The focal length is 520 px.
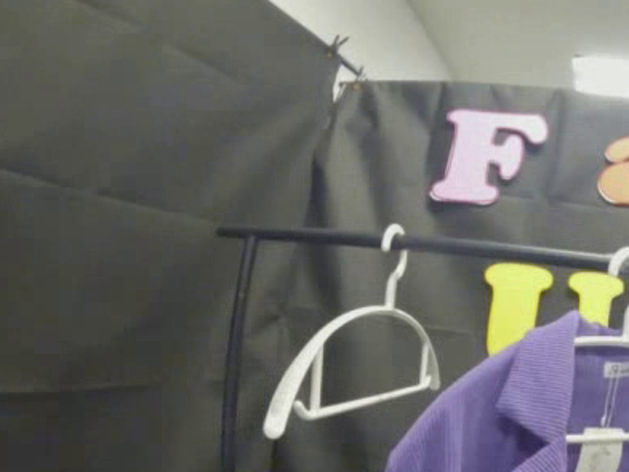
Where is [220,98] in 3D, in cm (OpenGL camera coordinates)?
(-26.7, 39.7, -126.6)

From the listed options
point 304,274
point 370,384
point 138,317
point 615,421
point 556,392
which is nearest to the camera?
point 556,392

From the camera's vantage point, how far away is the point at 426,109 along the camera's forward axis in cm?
151.0

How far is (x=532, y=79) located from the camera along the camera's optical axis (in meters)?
3.53

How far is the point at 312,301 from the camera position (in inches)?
51.98

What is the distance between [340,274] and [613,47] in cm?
278.4

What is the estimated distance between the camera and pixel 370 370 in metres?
1.20

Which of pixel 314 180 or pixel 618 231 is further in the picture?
pixel 314 180

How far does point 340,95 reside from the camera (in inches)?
64.59

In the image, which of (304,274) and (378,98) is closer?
(304,274)

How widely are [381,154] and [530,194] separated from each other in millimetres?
448

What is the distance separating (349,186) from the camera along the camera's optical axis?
143.4 centimetres

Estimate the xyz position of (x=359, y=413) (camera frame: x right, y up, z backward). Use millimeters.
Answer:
(90, -471, -1143)

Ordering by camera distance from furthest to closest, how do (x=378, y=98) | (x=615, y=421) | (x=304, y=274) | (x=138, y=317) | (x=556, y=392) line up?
1. (x=378, y=98)
2. (x=304, y=274)
3. (x=138, y=317)
4. (x=615, y=421)
5. (x=556, y=392)

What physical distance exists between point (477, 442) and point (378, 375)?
865 millimetres

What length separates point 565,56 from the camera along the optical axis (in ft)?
10.17

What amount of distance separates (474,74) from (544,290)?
310.1cm

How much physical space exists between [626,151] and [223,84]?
1.10 meters

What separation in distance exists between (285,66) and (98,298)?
35.44 inches

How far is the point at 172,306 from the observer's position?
3.580ft

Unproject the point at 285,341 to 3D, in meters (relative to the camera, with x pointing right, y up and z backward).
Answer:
(-0.080, -0.297, -1.291)

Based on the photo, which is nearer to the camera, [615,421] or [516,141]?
[615,421]

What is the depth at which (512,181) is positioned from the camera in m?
1.30
